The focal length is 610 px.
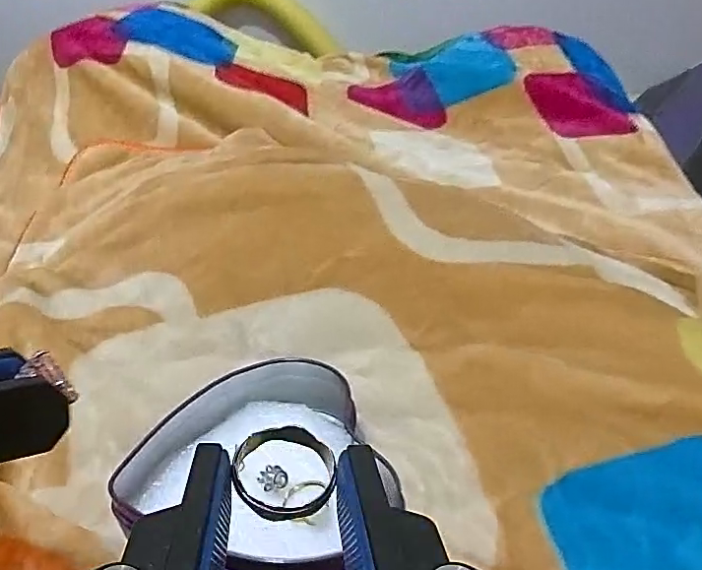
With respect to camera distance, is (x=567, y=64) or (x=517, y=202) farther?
(x=567, y=64)

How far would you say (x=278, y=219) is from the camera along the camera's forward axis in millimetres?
336

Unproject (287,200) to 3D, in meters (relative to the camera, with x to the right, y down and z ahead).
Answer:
(-0.036, -0.049, 0.347)

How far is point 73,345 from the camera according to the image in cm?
29.1

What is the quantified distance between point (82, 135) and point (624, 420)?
1.790ft

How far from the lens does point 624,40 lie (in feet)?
4.329

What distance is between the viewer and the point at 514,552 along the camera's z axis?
0.194 m

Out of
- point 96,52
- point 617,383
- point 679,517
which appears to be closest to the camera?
point 679,517

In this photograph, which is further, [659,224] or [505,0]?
[505,0]

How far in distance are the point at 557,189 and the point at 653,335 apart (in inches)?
11.45

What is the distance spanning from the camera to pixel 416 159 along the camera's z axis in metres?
0.576

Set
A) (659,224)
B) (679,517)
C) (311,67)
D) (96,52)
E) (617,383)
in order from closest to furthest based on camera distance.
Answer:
1. (679,517)
2. (617,383)
3. (659,224)
4. (96,52)
5. (311,67)

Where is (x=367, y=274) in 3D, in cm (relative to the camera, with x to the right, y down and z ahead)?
(0.9, -0.6, 31.0)

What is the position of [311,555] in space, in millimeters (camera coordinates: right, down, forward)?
(-10, 81, 170)

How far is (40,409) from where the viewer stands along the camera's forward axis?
123 millimetres

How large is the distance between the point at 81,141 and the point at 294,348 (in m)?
0.403

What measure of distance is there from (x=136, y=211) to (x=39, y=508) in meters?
0.202

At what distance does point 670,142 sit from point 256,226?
1.213 m

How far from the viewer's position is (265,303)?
0.990 feet

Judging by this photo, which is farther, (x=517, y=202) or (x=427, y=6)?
(x=427, y=6)

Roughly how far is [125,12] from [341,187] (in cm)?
50.8

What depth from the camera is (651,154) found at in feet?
1.862

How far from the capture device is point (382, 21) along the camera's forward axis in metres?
1.357
